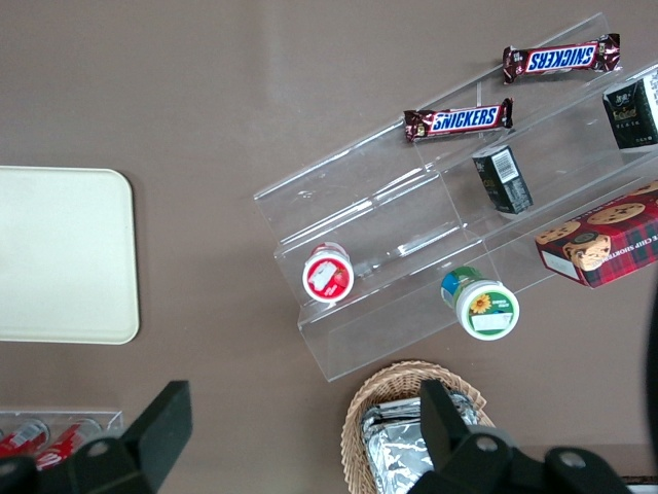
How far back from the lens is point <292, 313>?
60.1 centimeters.
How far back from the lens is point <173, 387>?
13.1 centimeters.
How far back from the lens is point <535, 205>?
54.7 centimeters.
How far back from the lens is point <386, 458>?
53.6 centimeters.
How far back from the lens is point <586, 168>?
55.0 centimeters.
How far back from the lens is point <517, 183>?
42.7 centimeters.
